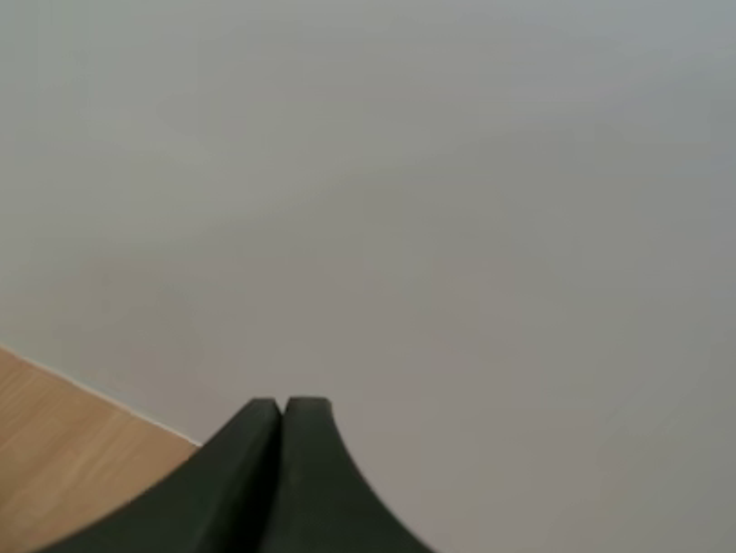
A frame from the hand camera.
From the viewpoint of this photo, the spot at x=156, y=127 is 389 mm away.
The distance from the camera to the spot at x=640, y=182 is 323 mm.
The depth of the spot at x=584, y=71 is 310 mm.
